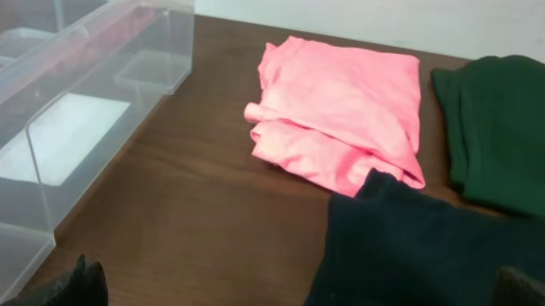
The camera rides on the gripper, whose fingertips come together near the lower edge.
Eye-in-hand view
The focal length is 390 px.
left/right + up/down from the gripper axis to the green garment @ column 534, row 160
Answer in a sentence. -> It's 206mm to the right and 75mm down.
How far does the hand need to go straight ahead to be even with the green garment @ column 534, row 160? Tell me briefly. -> Around 235mm forward.
